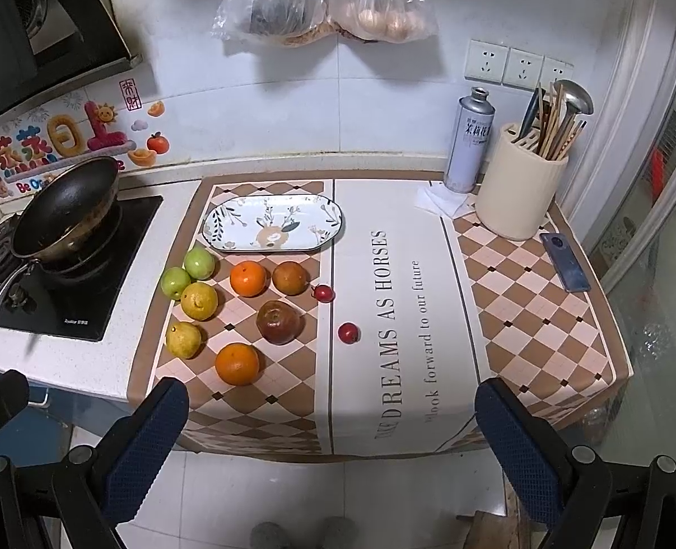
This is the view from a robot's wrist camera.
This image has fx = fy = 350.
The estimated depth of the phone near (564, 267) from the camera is 60 centimeters.
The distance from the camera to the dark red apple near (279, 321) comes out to 50 centimeters.
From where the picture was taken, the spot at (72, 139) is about 67 centimeters away.
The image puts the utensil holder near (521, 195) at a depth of 58 centimeters.
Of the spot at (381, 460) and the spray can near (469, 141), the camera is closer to the spray can near (469, 141).
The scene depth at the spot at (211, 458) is 108 centimeters.
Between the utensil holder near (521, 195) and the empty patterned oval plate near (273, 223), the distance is 49 centimeters.
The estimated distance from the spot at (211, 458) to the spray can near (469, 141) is 127 centimeters.
